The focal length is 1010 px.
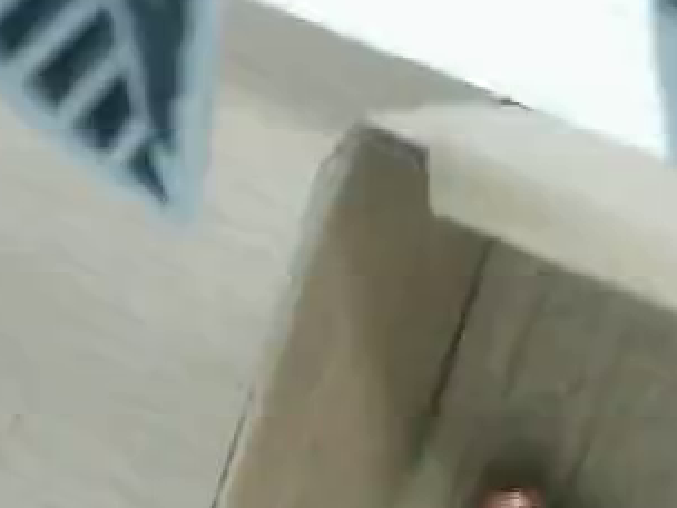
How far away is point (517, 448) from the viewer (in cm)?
22.2

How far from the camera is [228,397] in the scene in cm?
24.6

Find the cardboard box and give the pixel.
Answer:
(386, 388)

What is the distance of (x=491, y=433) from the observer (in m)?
0.22

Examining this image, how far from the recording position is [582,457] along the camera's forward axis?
8.63 inches

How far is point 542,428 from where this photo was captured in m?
0.22
